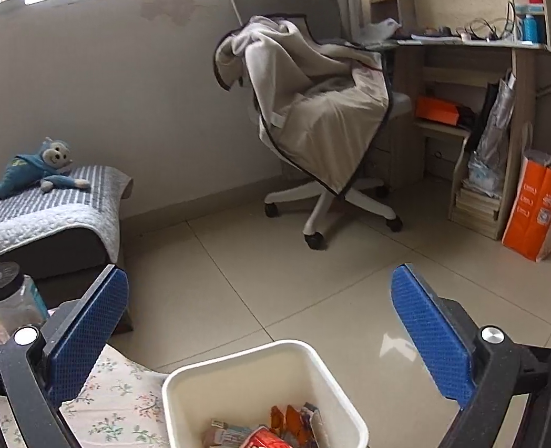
What is the depth value of the white trash bin at (235,396)?
A: 27.3cm B: 46.9cm C: 15.9cm D: 80.7cm
-> B: 46.9cm
Of the two, the office chair at (289,0) and point (148,423), which one is farther back?
A: point (148,423) B: the office chair at (289,0)
-> B: the office chair at (289,0)
Range to point (318,10)?
A: 118.4cm B: 81.7cm
-> A: 118.4cm
If I'm looking through this camera, how far away is point (155,94)?
A: 116.9cm B: 80.2cm
-> A: 116.9cm
